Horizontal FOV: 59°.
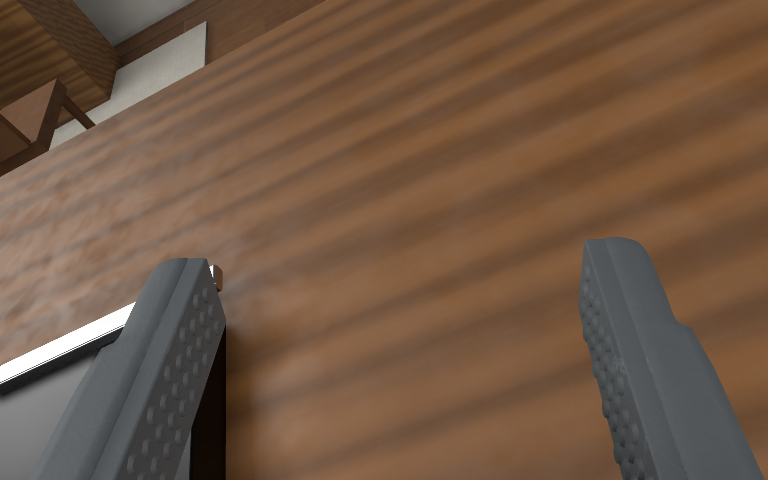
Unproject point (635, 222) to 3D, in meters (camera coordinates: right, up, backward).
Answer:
(0.146, 0.010, -0.398)

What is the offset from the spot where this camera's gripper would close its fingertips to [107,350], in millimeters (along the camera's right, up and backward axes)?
(-46, -10, 20)

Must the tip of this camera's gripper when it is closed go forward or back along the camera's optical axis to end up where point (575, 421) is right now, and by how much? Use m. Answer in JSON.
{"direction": "forward", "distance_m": 0.211}

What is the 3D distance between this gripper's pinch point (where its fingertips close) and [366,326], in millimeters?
312

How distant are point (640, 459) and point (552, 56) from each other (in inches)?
18.67

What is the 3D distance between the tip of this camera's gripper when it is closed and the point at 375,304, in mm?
318

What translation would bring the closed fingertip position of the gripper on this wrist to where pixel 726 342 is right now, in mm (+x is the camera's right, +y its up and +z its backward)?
(165, -42, -203)

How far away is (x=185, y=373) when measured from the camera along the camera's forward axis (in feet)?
0.377

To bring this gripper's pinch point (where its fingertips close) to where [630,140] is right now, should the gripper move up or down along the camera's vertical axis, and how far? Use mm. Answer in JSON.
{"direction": "up", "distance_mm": 72}

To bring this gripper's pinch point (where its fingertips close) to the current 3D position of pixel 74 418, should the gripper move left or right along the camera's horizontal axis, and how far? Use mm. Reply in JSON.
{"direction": "left", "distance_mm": 46}

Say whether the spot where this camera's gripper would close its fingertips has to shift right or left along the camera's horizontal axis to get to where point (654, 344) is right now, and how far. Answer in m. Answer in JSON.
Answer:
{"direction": "right", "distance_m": 0.037}

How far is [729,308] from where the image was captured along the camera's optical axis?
0.343m

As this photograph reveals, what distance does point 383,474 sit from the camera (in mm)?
369

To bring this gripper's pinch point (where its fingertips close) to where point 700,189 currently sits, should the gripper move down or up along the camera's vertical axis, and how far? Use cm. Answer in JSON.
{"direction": "up", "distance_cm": 3.7}

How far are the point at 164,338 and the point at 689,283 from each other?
0.317m

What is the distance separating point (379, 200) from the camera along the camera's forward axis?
0.507 m

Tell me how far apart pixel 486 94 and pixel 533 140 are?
7.3 centimetres

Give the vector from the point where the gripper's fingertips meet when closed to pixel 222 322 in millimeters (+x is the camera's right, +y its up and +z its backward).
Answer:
(-34, -8, -5)

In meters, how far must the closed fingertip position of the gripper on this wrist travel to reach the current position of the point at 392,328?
0.301

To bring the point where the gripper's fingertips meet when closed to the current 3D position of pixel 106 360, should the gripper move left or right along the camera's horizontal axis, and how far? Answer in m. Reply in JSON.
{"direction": "left", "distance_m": 0.046}
